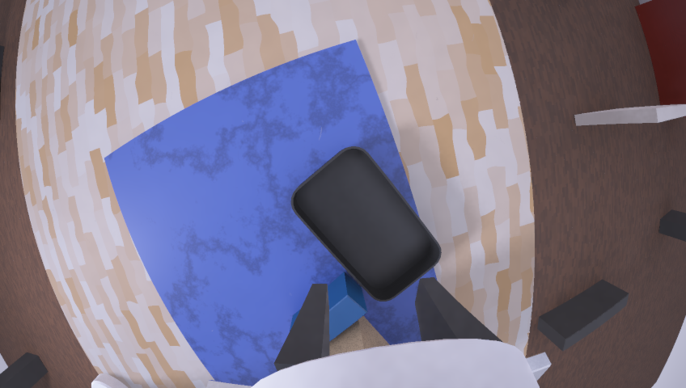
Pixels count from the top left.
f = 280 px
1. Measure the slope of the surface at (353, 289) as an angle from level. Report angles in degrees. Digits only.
90
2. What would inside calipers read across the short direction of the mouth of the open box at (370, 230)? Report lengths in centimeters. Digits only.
6.7
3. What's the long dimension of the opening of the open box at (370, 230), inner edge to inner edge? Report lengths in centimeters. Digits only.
11.8
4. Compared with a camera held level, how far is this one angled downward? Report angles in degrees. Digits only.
81
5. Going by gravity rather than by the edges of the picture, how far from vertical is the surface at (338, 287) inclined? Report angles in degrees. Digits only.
0
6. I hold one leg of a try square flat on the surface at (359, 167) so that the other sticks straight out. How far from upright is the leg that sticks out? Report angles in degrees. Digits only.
0
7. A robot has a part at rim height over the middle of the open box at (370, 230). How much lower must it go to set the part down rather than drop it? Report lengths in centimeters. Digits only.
2.1
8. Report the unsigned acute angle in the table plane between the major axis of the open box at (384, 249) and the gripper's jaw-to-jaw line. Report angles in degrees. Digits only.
52
